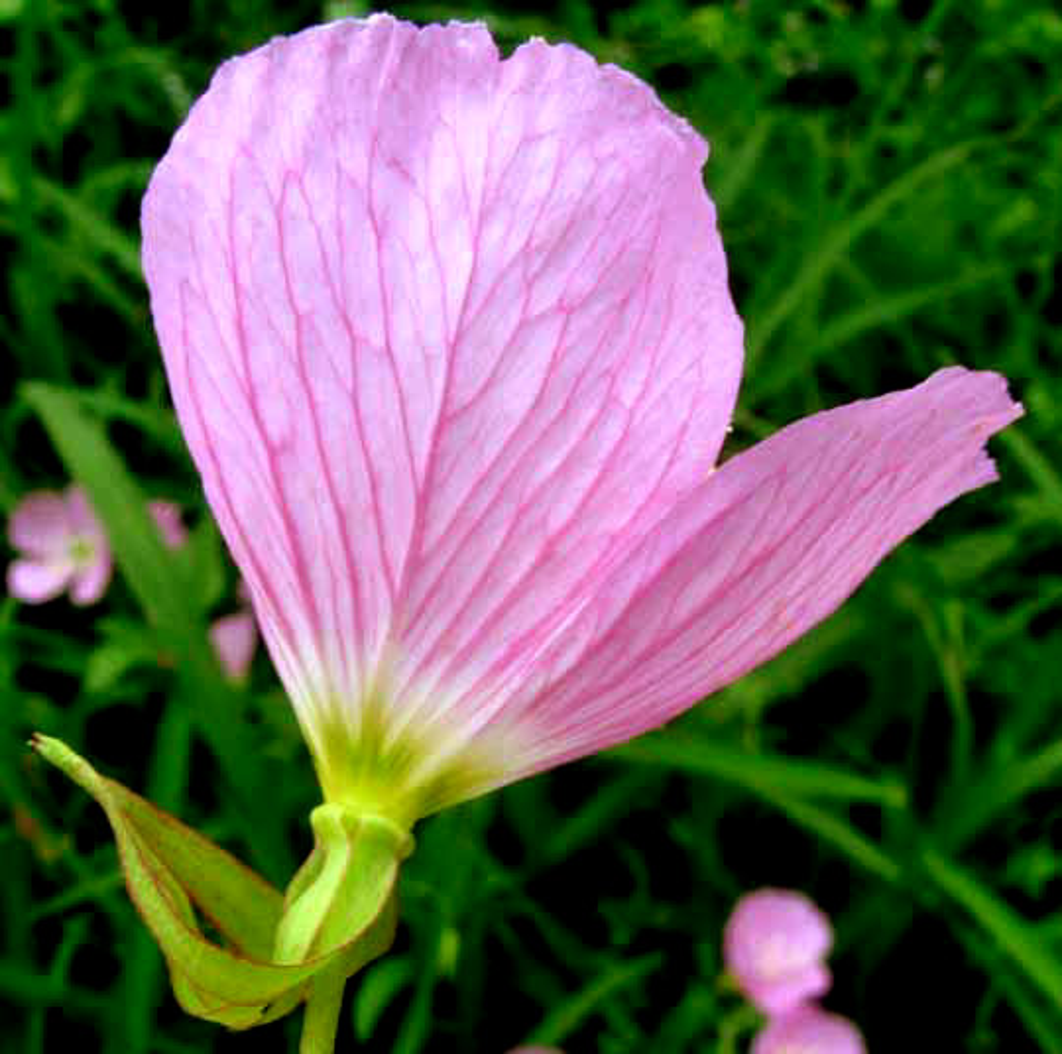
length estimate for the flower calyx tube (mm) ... 17
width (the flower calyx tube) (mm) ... 10
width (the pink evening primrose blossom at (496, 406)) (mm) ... 36
